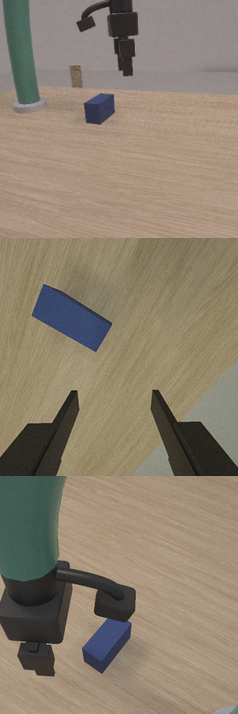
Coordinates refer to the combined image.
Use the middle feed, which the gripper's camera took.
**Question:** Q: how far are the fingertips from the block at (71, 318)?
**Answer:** 0.100 m

